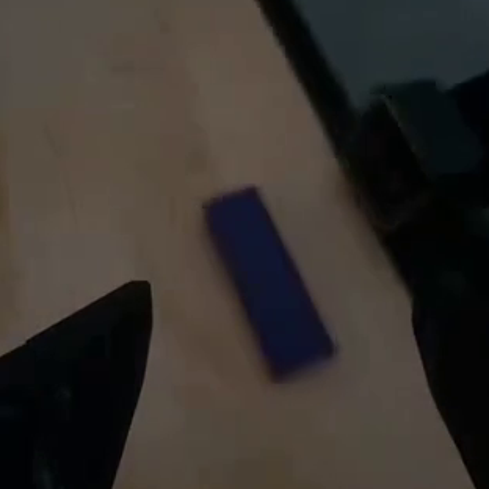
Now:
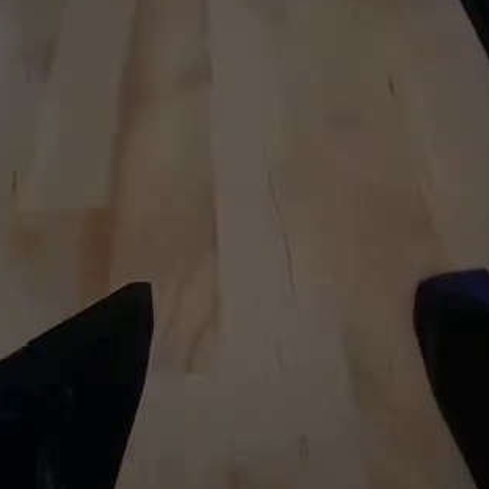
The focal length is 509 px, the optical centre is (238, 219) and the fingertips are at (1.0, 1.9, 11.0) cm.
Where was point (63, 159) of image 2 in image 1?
out of view
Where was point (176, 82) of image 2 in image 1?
out of view
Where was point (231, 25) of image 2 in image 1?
out of view
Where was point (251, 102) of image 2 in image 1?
[23, 61]
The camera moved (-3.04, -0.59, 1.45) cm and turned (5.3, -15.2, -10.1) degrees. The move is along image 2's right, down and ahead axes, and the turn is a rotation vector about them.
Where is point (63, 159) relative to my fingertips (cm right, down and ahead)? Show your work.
In image 1: out of view, so can't triangulate
Estimated depth ≈ 25.4 cm
Right of the camera = (x − centre x) × depth / focal length = (63 − 238) × 25.4 / 509 = -8.7 cm
Down from the camera = (y − centre y) × depth / focal length = (159 − 219) × 25.4 / 509 = -3.0 cm
From the fingertips = (right, down, depth) − fingertips = (-8.7, -3.0, 25.4) − (1.0, 1.9, 11.0) = (-9.7, -4.9, 14.4) cm
Would the fingertips close on that exact spot? no
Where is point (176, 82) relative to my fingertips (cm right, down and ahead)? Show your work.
In image 1: out of view, so can't triangulate
Estimated depth ≈ 27.9 cm
Right of the camera = (x − centre x) × depth / focal length = (176 − 238) × 27.9 / 509 = -3.4 cm
Down from the camera = (y − centre y) × depth / focal length = (82 − 219) × 27.9 / 509 = -7.5 cm
From the fingertips = (right, down, depth) − fingertips = (-3.4, -7.5, 27.9) − (1.0, 1.9, 11.0) = (-4.4, -9.4, 16.9) cm
Would the fingertips close on that exact spot? no
